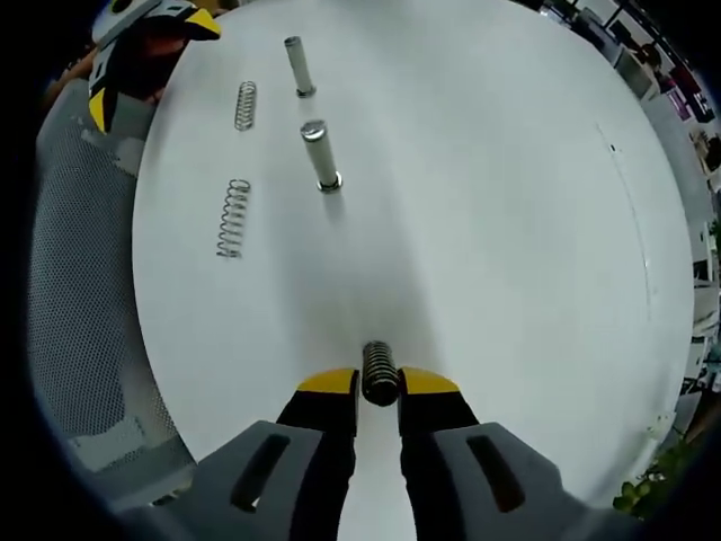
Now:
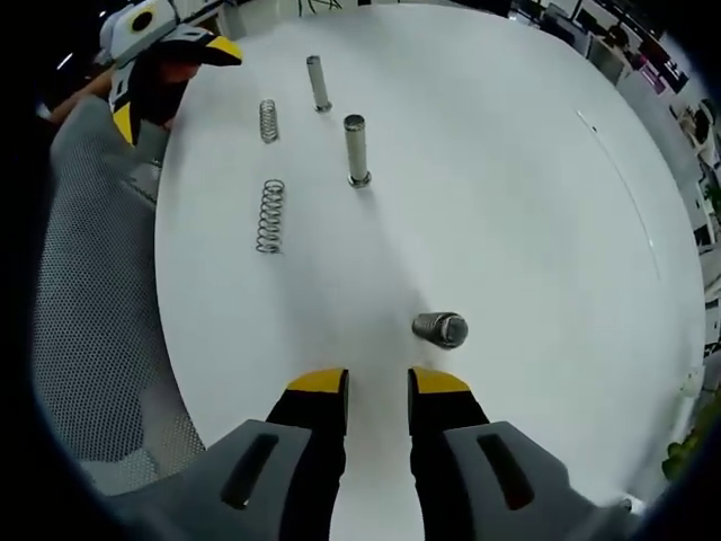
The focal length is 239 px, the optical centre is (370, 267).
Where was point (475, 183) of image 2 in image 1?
[461, 197]
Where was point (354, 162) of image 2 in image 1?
[321, 169]
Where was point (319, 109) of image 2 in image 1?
[301, 95]
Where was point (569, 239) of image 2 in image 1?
[557, 272]
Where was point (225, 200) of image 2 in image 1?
[196, 192]
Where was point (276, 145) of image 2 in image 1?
[250, 135]
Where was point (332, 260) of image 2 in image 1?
[290, 272]
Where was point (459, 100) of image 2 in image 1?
[462, 95]
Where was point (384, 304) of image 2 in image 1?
[337, 324]
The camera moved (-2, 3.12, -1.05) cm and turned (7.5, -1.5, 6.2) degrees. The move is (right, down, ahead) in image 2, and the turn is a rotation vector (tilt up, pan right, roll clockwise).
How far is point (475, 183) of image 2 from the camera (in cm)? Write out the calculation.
Match in image 1: (461, 197)
Lens distortion: too large to triangulate
Estimated depth ~ 16.6 cm
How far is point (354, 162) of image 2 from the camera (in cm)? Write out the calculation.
Match in image 1: (321, 169)
Lens distortion: too large to triangulate
Estimated depth ~ 14.4 cm
